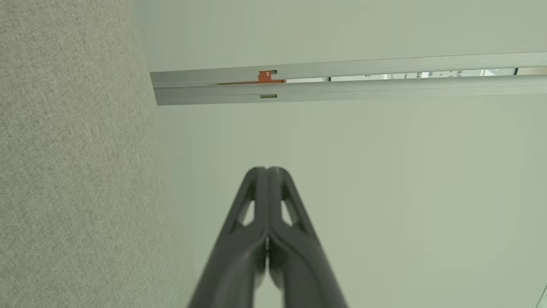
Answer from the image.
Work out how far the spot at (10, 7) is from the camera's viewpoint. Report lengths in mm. 188 mm
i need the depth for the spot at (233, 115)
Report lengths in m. 0.758 m
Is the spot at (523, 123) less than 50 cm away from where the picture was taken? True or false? false
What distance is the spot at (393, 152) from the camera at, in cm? 78.9 cm
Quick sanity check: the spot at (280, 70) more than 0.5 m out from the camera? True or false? true
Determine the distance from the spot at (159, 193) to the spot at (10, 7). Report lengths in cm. 25.7 cm
